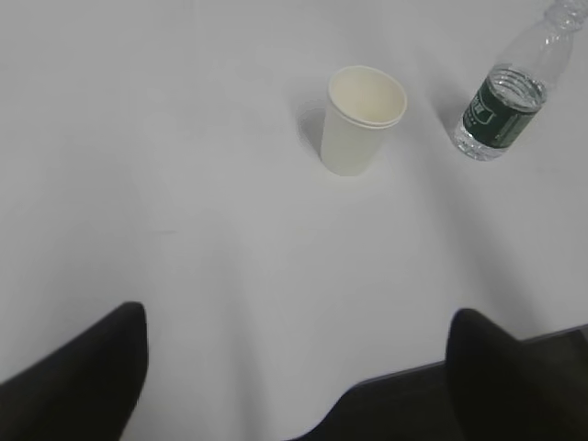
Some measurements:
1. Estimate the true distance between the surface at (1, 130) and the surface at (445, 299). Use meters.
Roughly 0.424 m in a straight line.
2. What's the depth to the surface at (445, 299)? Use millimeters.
Depth: 383 mm.
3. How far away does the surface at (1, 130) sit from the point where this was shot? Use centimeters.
Maybe 41.8 cm.
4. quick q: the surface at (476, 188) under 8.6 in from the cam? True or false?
False
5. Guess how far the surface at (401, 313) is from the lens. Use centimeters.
36.9 cm, roughly.
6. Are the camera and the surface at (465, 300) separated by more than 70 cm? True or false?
False
